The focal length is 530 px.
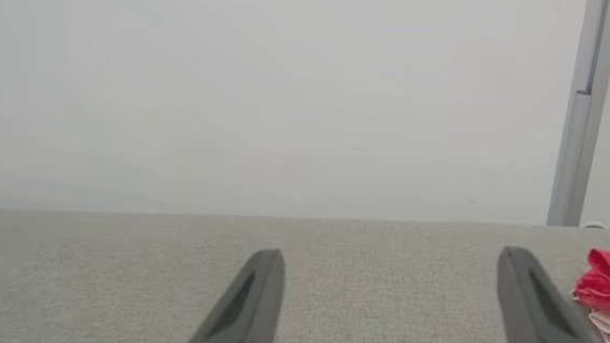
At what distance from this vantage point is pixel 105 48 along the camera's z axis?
62.4cm

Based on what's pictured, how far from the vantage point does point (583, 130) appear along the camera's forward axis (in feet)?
2.022

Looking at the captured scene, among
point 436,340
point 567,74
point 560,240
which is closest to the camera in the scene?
point 436,340

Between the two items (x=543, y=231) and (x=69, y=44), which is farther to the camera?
(x=69, y=44)

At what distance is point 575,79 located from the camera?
1.931ft

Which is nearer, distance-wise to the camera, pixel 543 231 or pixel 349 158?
pixel 543 231

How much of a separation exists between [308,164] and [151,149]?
7.47 inches

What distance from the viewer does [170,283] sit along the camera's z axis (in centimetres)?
38.5

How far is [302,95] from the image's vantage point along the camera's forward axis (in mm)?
627

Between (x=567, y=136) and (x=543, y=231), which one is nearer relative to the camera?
(x=543, y=231)

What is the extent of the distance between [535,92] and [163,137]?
0.450 meters

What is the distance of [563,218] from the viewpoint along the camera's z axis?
662mm

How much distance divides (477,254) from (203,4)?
396 millimetres

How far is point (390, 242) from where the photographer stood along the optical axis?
440 mm

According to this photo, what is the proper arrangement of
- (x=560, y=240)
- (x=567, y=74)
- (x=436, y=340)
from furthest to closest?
1. (x=567, y=74)
2. (x=560, y=240)
3. (x=436, y=340)

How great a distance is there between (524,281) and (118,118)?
63.0 centimetres

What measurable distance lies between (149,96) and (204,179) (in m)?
0.118

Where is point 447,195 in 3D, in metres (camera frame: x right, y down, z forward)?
(0.182, 0.031, 0.659)

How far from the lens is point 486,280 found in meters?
0.380

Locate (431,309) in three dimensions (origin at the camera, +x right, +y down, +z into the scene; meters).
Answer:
(0.085, 0.094, 0.348)

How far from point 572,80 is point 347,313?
42.8cm

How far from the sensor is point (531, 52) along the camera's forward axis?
58.0cm

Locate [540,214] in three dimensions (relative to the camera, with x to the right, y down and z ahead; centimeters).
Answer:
(30.8, 5.7, 65.9)
